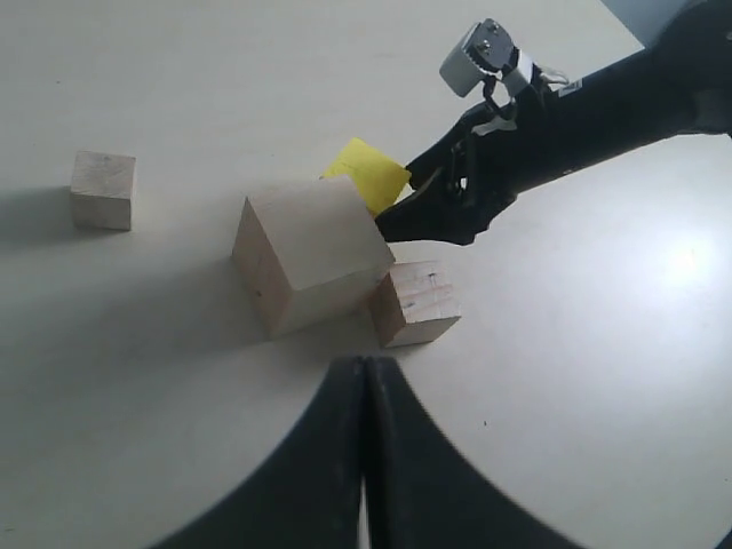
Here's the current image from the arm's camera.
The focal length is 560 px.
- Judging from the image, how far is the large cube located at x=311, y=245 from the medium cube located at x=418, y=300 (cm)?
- The distance is about 9.5 cm.
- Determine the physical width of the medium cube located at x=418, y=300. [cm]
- Maybe 6.6 cm.
